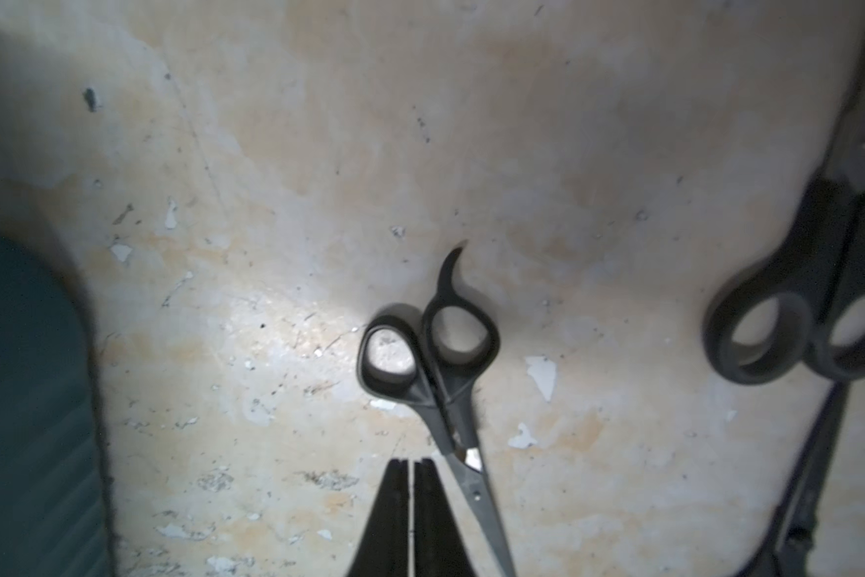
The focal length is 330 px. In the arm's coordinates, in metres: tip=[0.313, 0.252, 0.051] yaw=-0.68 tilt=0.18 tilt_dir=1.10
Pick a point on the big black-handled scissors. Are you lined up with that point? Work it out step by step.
Big black-handled scissors: at (436, 387)
Where the gripper would land: (403, 402)
Offset right in the picture ≈ 0.012 m
Offset up in the picture ≈ 0.006 m
Picture right, in the arm's axes = (cos(yaw), sin(yaw)) = (cos(-0.68), sin(-0.68)) = (0.778, -0.629)
Picture up, in the arm's axes = (-sin(yaw), cos(yaw)) = (0.629, 0.778)
Move = offset right × picture right + offset up × picture up = 0.012 × (0.778, -0.629) + 0.006 × (0.629, 0.778) = (0.013, -0.003) m
Goal = tip + move = (0.313, 0.252) + (0.013, -0.003) = (0.326, 0.249) m
Distance to move = √(0.013² + (-0.003)²) = 0.013 m
Lined up (within 0.02 m)? 0.013 < 0.02, so yes
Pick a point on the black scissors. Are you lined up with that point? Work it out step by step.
Black scissors: at (791, 272)
Where the gripper would land: (403, 402)
Offset right in the picture ≈ 0.126 m
Offset up in the picture ≈ 0.051 m
Picture right, in the arm's axes = (cos(yaw), sin(yaw)) = (cos(-0.68), sin(-0.68)) = (0.778, -0.629)
Picture up, in the arm's axes = (-sin(yaw), cos(yaw)) = (0.629, 0.778)
Move = offset right × picture right + offset up × picture up = 0.126 × (0.778, -0.629) + 0.051 × (0.629, 0.778) = (0.130, -0.040) m
Goal = tip + move = (0.313, 0.252) + (0.130, -0.040) = (0.443, 0.212) m
Distance to move = √(0.130² + (-0.040)²) = 0.136 m
Lined up (within 0.02 m)? 0.136 ≥ 0.02, so no
